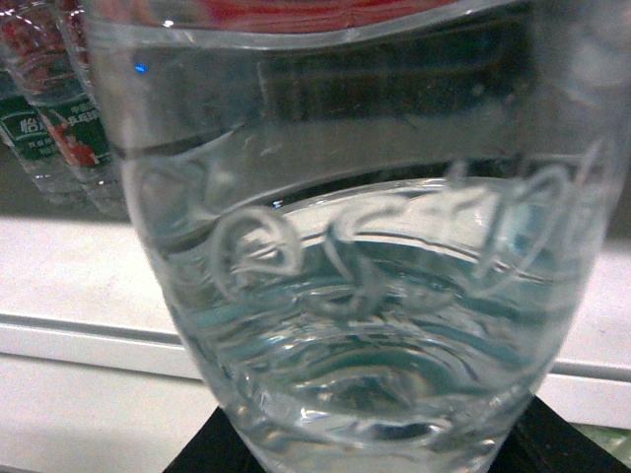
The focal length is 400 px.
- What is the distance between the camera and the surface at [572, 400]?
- 0.226 meters.
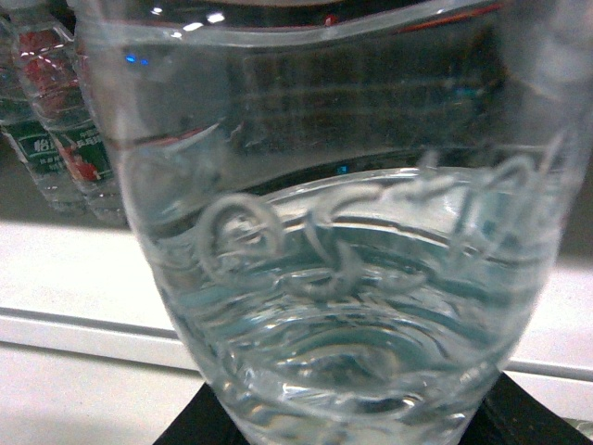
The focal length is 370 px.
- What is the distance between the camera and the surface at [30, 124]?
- 0.347 meters.
